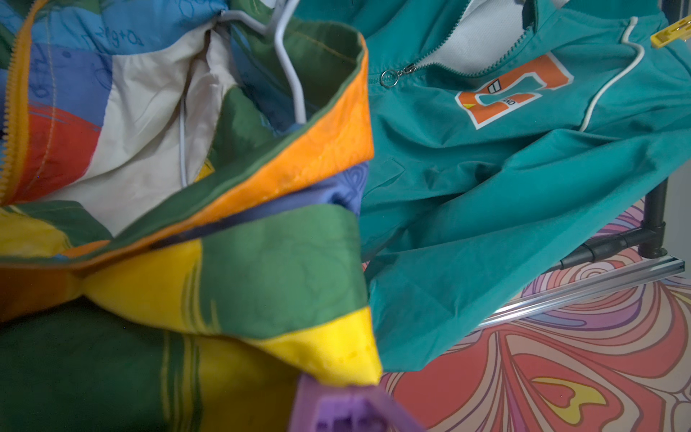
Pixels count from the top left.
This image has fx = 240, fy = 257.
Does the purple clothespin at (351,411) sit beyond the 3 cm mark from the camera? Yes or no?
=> Yes
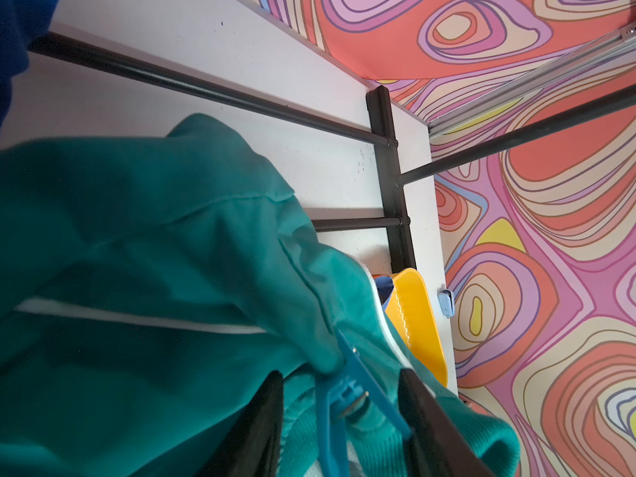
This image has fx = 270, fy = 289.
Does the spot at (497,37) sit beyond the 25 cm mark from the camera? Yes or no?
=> Yes
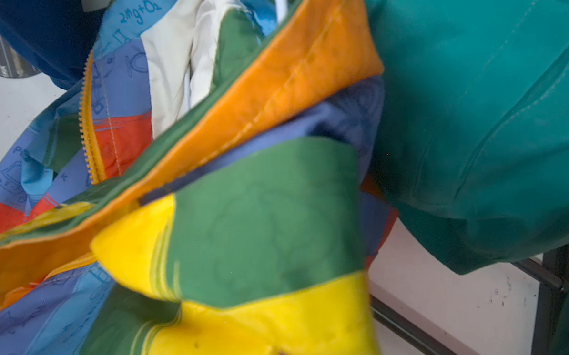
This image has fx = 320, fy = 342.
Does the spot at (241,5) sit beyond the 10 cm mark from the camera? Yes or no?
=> Yes
